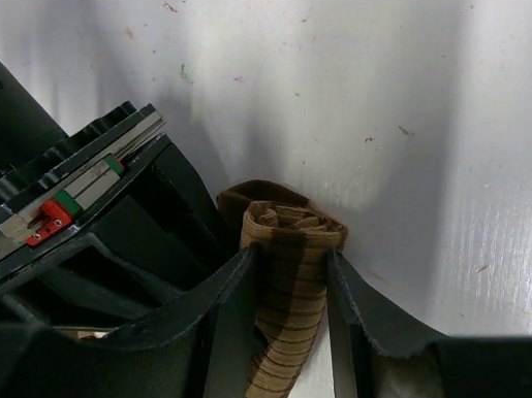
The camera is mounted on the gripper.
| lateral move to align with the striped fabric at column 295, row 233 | right by 0.2 cm |
